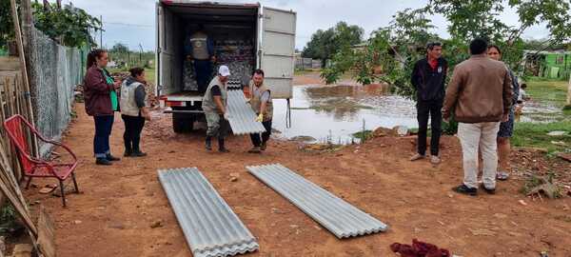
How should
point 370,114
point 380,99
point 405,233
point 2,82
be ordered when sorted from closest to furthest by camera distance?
point 405,233, point 2,82, point 370,114, point 380,99

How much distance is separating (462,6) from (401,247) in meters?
5.25

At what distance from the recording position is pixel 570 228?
13.2 ft

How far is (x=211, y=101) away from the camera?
720 cm

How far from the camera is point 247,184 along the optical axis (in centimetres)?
533

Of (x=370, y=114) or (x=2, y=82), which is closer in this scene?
(x=2, y=82)

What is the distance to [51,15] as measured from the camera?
8805mm

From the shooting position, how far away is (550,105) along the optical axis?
16.6 meters

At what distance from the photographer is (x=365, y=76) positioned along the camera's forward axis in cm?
818

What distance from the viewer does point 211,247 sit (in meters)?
3.32

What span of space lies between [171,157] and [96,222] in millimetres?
2977

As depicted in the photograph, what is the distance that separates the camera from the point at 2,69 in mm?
6129

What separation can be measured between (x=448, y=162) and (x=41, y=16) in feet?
27.0

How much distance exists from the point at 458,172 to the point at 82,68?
1427 centimetres

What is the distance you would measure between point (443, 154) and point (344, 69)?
260 centimetres

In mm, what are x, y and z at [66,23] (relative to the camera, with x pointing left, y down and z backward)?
(4565, -2189, -8977)

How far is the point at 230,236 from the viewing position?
3551 millimetres

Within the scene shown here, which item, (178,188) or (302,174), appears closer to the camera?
(178,188)

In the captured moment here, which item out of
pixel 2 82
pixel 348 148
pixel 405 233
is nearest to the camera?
pixel 405 233

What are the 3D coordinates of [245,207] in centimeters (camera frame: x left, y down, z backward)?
(42, 82, -451)

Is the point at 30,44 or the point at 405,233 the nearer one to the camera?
the point at 405,233

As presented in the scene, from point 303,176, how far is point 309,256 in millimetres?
2403

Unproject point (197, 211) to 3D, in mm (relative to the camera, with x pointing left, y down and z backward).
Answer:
(846, 800, -4145)
